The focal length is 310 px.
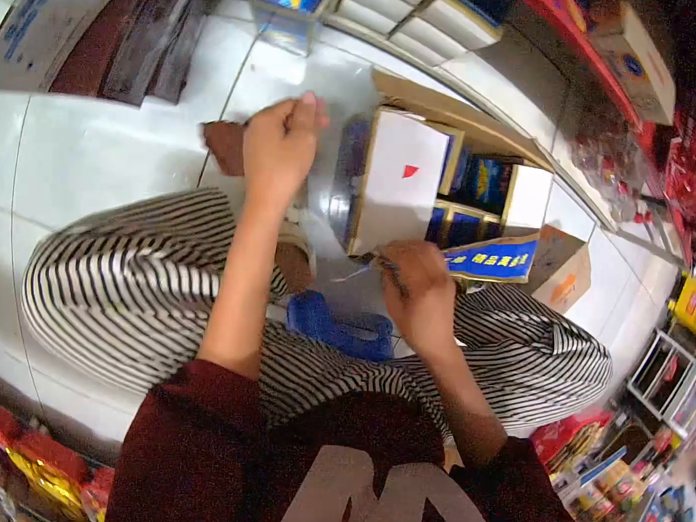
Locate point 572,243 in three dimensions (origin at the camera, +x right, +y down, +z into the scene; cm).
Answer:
(53.4, -4.5, 58.6)

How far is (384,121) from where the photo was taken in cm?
33.6

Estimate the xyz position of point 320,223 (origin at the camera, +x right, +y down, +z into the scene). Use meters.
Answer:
(-0.050, -0.068, 0.561)

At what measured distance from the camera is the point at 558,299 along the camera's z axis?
57.1 cm

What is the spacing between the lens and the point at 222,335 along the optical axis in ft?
0.754

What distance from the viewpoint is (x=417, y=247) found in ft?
0.961

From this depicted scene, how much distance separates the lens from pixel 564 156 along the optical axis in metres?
0.538

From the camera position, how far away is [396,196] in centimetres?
36.4

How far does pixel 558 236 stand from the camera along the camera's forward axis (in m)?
0.583

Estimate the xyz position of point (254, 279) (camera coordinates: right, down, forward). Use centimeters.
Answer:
(-7.1, 1.4, 22.7)

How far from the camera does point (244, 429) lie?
271mm

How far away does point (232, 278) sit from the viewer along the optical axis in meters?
0.226
